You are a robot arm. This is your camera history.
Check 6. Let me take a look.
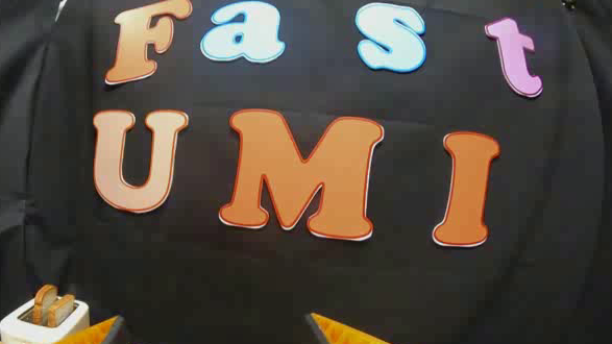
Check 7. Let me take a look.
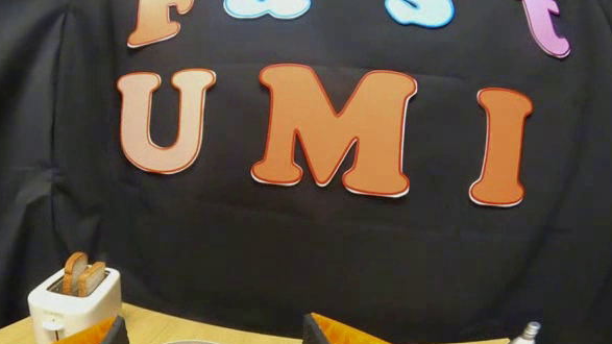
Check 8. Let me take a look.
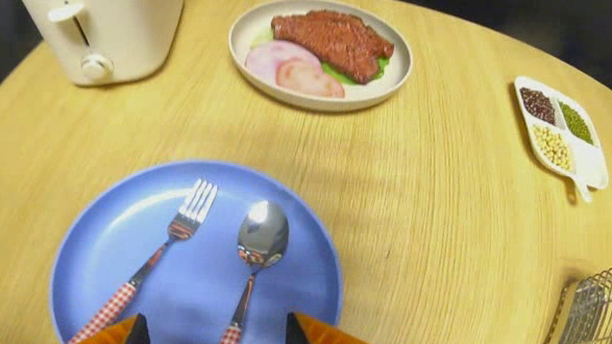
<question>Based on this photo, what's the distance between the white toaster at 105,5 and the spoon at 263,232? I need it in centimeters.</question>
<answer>25.6 cm.</answer>
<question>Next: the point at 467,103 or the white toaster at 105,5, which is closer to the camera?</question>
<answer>The white toaster at 105,5.</answer>
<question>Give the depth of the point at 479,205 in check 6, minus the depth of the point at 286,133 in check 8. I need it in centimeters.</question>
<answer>46.5 cm.</answer>
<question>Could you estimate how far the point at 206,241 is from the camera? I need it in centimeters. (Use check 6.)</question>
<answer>80.0 cm.</answer>
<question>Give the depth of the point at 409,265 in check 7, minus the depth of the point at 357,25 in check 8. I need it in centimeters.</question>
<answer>39.6 cm.</answer>
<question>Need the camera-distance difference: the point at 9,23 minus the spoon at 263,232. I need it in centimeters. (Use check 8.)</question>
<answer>28.7 cm.</answer>
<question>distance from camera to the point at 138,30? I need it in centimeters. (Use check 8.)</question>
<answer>26.8 cm.</answer>
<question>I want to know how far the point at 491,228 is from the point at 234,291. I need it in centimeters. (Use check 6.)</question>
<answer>67.3 cm.</answer>
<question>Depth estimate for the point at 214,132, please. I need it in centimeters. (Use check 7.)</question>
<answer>80.8 cm.</answer>
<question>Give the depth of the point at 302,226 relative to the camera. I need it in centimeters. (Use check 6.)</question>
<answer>78.6 cm.</answer>
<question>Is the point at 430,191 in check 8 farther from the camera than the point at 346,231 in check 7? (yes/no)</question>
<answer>No.</answer>
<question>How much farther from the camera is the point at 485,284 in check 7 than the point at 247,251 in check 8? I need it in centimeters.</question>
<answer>52.1 cm.</answer>
